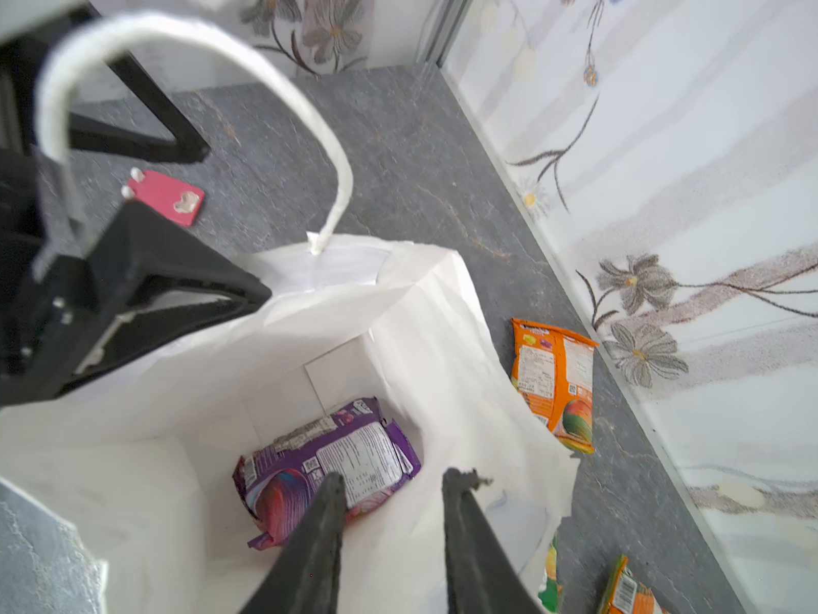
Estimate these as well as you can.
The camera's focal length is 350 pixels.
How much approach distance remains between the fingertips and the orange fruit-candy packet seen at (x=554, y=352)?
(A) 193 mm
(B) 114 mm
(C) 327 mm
C
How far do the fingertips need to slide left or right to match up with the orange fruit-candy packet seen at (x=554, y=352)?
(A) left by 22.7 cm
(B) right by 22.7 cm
B
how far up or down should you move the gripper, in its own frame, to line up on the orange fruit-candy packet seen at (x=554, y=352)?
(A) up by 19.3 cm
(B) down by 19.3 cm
B
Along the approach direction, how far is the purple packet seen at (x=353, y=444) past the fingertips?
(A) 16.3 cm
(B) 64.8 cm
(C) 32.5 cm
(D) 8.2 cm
A
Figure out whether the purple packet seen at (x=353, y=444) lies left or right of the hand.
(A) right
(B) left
B
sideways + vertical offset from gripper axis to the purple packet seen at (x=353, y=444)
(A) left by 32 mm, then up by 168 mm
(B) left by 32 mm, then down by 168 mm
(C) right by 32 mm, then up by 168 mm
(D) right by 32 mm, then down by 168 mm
B
